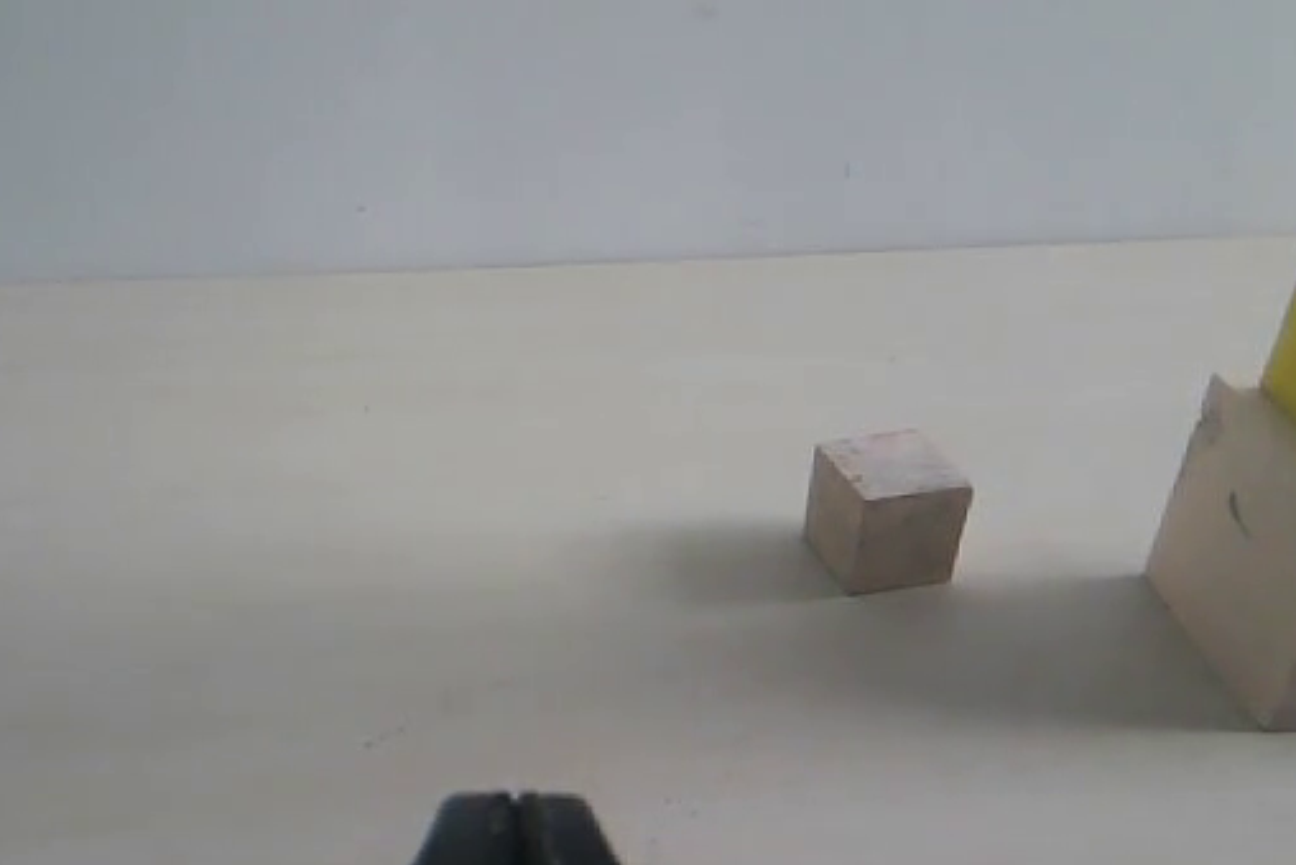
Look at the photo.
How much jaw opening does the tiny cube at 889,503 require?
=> 5.5 cm
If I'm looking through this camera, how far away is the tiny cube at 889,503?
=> 41.6 cm
